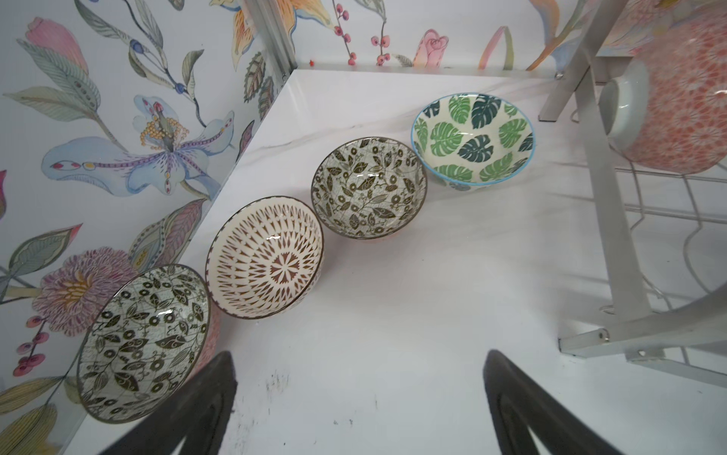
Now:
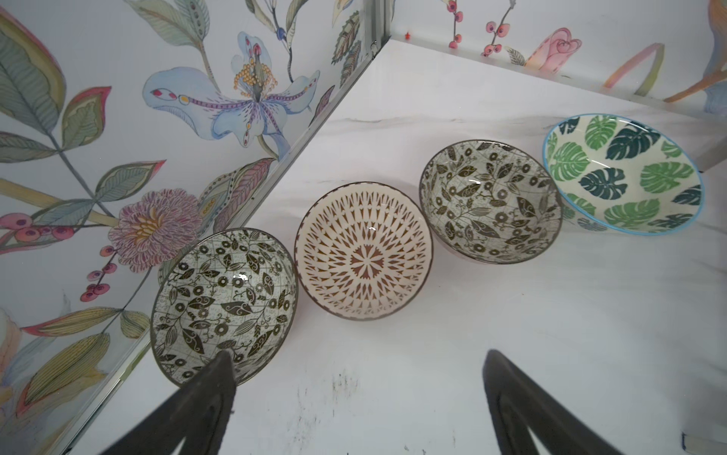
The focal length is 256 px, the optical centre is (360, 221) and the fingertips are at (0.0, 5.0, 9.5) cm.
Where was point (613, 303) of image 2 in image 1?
[493, 247]
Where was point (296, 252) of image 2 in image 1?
[207, 274]
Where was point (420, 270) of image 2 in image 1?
[317, 262]
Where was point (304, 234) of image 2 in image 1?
[216, 257]
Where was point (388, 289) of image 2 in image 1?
[302, 286]
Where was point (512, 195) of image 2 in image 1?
[400, 178]
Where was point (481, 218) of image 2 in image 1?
[380, 204]
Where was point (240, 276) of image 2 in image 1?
[169, 311]
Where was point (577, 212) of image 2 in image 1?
[443, 179]
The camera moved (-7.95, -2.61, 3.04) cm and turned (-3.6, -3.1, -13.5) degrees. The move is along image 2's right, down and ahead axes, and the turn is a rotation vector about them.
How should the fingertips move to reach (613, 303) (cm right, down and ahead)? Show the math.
Same point in image 1: (493, 247)
Lens distortion: small
With the camera's turn undone = (493, 247) rotated by (3.6, 3.1, 13.5) degrees = (502, 264)
Parallax in x = 502 - 613 = -111 px
Pixels from centre = 502 - 360 = 142 px
Depth = (focal length * move right - pixels from centre * move ahead) / parallax = (256 * (-7.95) - 142 * 3.04) / (-111) = (-2035.2 - 431.68) / (-111) = -2466.88 / (-111) = 22.2 cm
Right of the camera: about 22.0 cm
Down from the camera: about 6.7 cm
From the fingertips = (right, down, depth) - fingertips = (22.0, 6.7, 22.2) - (0.0, 5.0, 9.5) = (22.0, 1.7, 12.7) cm
If I closed now, would that point be between the fingertips? no
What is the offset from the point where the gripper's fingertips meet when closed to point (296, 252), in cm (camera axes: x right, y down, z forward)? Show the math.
Same point in image 1: (207, 274)
Lens distortion: small
With the camera's turn undone = (207, 274) rotated by (3.6, 3.1, 13.5) degrees = (220, 222)
Parallax in x = 220 - 296 = -76 px
Pixels from centre = 220 - 360 = -140 px
Depth = (focal length * move right - pixels from centre * move ahead) / parallax = (256 * (-7.95) - (-140) * 3.04) / (-76) = (-2035.2 - (-425.6)) / (-76) = -1609.6 / (-76) = 21.2 cm
Right of the camera: about -5.3 cm
Down from the camera: about 2.4 cm
From the fingertips = (right, down, depth) - fingertips = (-5.3, 2.4, 21.2) - (0.0, 5.0, 9.5) = (-5.3, -2.6, 11.7) cm
If I closed now, would that point be between the fingertips? no
